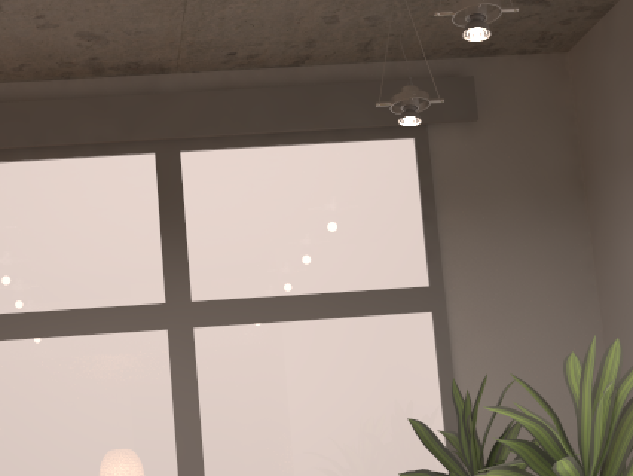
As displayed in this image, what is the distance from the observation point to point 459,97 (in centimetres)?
524

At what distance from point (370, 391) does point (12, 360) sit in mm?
1357

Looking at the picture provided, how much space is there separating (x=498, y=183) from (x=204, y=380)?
1391mm

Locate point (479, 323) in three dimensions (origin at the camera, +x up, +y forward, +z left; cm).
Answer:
(-33, 512, -62)

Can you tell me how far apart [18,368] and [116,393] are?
0.38 metres

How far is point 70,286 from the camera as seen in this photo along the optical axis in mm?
4909

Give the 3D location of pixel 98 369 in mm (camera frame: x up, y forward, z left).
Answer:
(-494, 4860, 817)

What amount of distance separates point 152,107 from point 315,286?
93 centimetres

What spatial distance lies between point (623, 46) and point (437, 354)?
1.31 meters

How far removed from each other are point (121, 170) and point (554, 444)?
2.25 metres

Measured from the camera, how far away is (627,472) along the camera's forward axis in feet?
10.9

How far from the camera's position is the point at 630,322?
16.1 ft

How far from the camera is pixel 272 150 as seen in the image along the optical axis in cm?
513

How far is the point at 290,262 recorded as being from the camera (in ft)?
16.6

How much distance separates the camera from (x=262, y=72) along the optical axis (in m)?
5.19

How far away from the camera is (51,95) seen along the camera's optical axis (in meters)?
5.05

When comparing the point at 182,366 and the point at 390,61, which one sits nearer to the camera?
the point at 182,366

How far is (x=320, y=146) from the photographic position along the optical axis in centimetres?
516

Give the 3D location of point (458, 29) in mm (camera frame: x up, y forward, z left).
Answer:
(772, 4976, -519)
